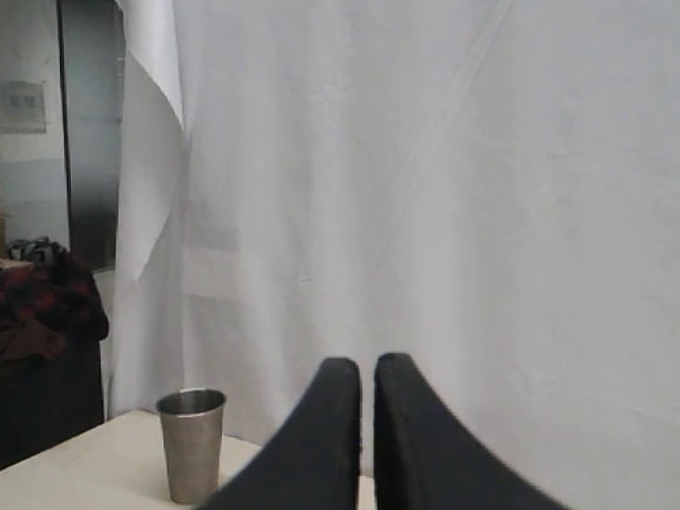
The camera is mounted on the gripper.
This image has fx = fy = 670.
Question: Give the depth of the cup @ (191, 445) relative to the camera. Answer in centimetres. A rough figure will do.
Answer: 86 centimetres.

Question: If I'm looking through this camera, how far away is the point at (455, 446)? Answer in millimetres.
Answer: 84 millimetres.

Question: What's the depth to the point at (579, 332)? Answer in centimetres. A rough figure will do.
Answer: 77 centimetres.

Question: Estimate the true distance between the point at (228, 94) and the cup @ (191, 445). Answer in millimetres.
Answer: 494 millimetres.

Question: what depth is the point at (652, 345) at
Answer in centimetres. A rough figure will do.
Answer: 73 centimetres.

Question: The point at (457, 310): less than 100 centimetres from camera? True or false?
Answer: True.

